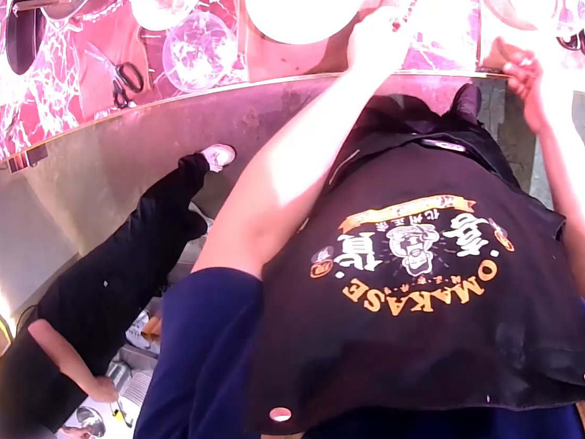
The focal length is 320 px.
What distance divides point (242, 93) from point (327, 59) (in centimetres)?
95.1

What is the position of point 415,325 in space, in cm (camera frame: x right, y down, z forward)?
(7.6, 6.8, 18.5)

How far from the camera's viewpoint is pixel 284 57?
0.500 meters

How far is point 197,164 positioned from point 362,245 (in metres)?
1.344

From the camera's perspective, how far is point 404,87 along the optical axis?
1141 millimetres

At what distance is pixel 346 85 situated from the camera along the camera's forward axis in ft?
1.202

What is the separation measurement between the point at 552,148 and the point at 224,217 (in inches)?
15.81

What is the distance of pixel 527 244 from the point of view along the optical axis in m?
0.212

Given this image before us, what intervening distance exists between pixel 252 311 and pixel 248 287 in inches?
1.25

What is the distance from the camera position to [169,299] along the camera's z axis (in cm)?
28.9

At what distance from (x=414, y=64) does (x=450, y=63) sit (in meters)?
0.060

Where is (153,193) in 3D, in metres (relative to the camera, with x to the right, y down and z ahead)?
(-0.566, -0.103, 1.210)

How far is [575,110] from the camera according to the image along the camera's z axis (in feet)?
3.079

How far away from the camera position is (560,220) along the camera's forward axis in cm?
27.2

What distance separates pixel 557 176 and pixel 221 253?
1.314ft

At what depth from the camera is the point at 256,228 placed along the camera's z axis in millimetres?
323

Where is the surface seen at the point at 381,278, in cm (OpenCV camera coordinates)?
(6.4, 4.3, 22.6)

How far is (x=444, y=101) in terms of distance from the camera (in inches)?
44.09
